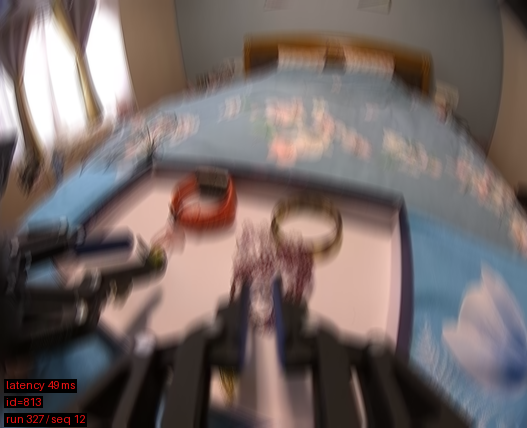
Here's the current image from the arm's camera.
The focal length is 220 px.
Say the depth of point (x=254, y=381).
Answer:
Approximately 4.0 in.
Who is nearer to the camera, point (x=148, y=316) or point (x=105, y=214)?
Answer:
point (x=148, y=316)
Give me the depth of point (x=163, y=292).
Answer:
I'd estimate 5.9 in.
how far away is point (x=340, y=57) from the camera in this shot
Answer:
Point (x=340, y=57) sits about 58.9 in away.
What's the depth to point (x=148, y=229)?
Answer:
I'd estimate 8.1 in.
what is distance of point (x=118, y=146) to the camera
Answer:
27.8 in or so.
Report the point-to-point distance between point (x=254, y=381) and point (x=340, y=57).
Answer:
Best guess: 84.8 in.
